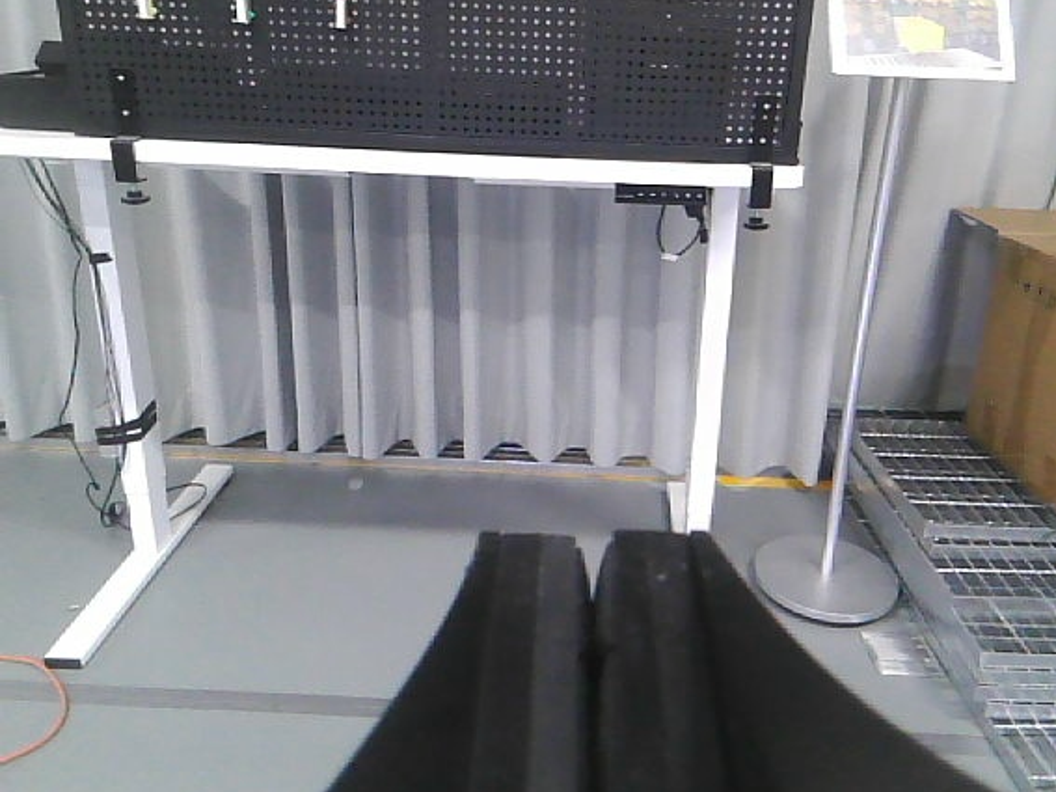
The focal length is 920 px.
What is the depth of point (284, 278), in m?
2.10
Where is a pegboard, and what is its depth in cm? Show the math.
Location: (431, 32)
Endpoints: (67, 49), (805, 49)
Apparent span = 805 - 67 = 738 px
Physical span ≈ 99.3 cm
Depth = focal length * physical span / apparent span = 920 * 99.3 / 738 = 123.8 cm
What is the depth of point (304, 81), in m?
1.27
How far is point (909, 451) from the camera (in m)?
2.01
